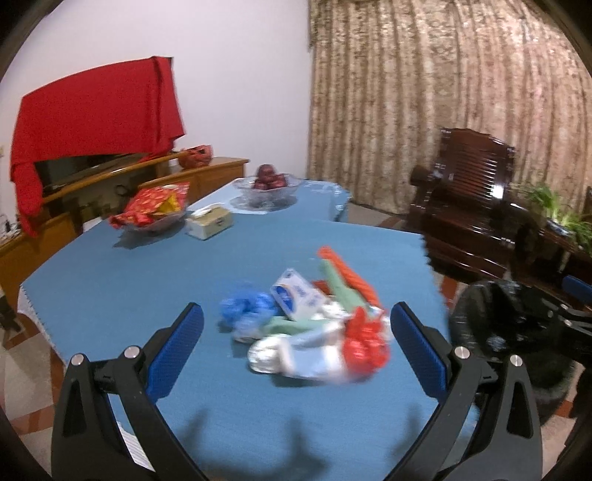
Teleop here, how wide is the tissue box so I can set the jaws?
87 mm.
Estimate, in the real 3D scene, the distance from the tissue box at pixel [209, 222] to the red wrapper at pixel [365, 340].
517 mm.
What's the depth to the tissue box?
608 mm.
